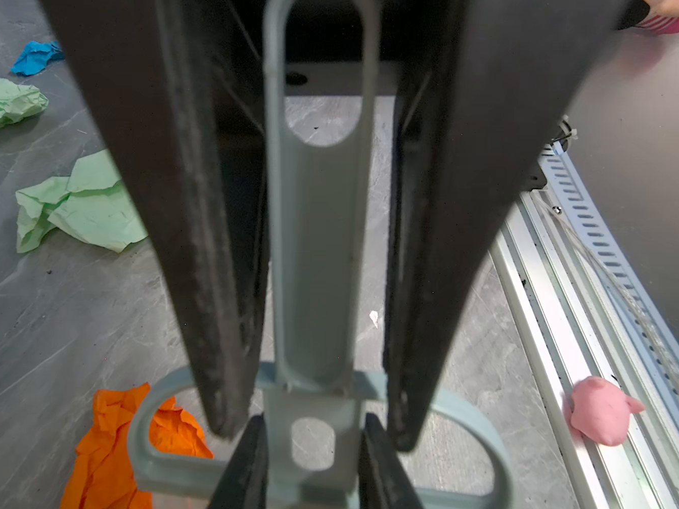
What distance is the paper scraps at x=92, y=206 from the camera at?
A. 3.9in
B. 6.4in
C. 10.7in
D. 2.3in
C. 10.7in
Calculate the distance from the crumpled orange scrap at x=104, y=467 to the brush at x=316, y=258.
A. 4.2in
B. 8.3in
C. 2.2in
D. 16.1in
B. 8.3in
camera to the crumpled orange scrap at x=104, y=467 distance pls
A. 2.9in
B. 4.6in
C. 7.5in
C. 7.5in
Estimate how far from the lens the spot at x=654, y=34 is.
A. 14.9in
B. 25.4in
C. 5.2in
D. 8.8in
B. 25.4in
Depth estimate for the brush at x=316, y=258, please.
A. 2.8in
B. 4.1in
A. 2.8in
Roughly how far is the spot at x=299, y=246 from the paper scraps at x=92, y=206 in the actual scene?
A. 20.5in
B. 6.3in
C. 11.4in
C. 11.4in
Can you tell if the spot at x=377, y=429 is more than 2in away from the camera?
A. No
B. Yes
B. Yes
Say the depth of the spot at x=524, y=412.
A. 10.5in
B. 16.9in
A. 10.5in
